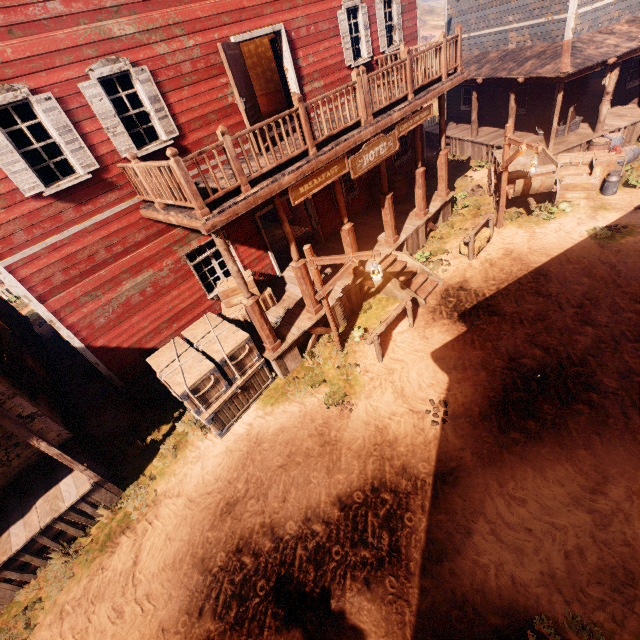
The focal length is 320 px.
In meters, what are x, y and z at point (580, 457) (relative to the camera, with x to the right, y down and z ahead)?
(4.64, 2.45, 5.70)

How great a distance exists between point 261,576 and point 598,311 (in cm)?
949

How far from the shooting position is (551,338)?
25.2 feet

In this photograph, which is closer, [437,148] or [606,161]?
[606,161]

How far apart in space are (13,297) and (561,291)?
27225mm

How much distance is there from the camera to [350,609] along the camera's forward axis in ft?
16.4

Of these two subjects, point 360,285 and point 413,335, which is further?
point 360,285

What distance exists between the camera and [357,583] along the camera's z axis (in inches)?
205

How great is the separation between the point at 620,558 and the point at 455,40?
12823mm

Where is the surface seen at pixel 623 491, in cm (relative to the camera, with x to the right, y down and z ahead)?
(491, 277, 517)

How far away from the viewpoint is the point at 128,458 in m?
8.23

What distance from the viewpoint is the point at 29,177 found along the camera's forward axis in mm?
6156

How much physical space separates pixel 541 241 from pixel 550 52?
8.33 m

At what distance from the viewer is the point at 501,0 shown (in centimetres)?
1434

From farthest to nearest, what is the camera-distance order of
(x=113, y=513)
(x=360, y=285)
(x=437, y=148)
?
(x=437, y=148), (x=360, y=285), (x=113, y=513)

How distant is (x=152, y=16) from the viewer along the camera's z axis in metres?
6.78

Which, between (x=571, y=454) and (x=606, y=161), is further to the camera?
(x=606, y=161)

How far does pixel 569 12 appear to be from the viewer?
12.0 meters

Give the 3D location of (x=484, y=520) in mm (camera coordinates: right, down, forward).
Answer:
(2765, 3370, 5379)

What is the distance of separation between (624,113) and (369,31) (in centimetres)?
1200

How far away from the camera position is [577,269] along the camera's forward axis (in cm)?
916

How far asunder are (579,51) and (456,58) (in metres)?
5.94

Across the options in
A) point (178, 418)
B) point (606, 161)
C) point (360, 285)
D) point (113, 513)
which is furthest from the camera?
point (606, 161)
